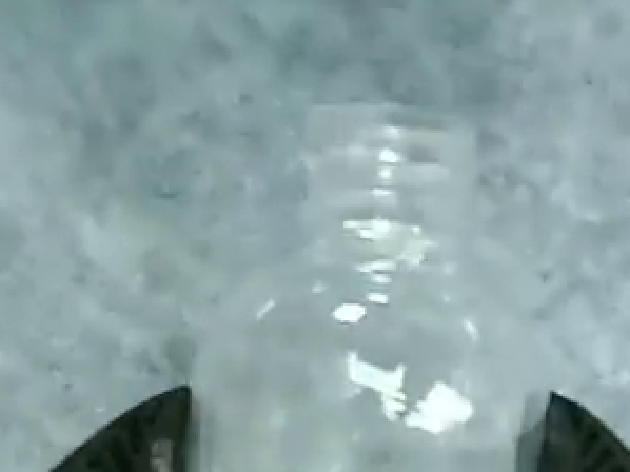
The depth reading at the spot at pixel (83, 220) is 150 millimetres.
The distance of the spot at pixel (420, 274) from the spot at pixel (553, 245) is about 23 millimetres.
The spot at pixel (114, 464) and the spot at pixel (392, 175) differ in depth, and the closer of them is the spot at pixel (114, 464).
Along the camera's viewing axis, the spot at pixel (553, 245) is 146 millimetres out.
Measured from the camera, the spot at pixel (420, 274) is 139 millimetres away.
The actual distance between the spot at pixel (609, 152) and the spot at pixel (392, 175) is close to 32 millimetres.
